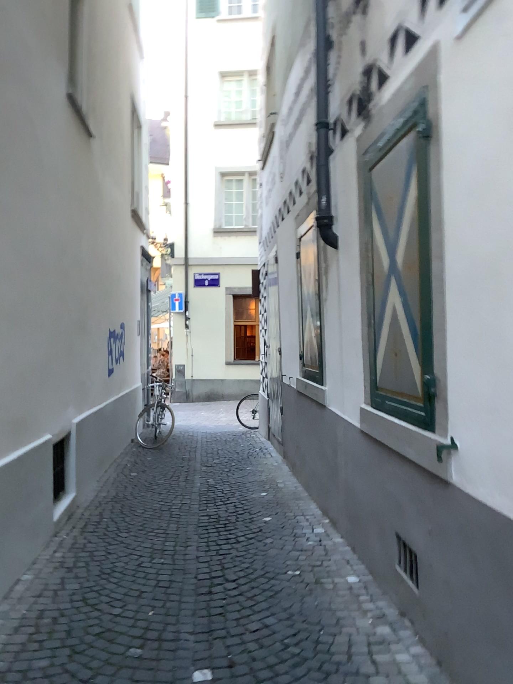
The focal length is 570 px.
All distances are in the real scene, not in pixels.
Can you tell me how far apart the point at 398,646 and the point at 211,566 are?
4.50 feet

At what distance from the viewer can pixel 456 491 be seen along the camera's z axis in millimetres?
2221

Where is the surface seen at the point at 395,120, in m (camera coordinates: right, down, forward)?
(0.71, -1.08, 2.87)

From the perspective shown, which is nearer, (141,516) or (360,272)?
(360,272)

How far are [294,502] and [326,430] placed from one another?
814 millimetres

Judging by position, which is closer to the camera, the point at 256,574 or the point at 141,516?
the point at 256,574

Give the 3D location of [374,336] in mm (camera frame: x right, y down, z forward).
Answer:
(695, 13, 3328)

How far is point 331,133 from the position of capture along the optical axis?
3992 mm

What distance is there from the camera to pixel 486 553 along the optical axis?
1.99 m

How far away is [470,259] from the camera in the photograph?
210cm

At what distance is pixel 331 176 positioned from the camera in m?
4.12

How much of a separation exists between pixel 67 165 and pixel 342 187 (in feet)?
7.36

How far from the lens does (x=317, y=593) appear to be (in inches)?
125

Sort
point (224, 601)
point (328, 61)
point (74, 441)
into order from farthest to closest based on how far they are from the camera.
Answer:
1. point (74, 441)
2. point (328, 61)
3. point (224, 601)

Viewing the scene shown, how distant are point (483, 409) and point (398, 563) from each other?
126 cm

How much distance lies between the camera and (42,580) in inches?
130

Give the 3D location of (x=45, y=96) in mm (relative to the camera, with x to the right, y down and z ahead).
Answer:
(-1484, -1684, 4016)

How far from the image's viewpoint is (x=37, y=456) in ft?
11.7

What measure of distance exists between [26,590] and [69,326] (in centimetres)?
213

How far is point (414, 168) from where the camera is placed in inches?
103

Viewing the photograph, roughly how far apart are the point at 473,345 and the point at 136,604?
2.23m

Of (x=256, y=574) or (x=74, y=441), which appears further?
(x=74, y=441)

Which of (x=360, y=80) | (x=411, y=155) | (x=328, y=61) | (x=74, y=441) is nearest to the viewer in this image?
(x=411, y=155)
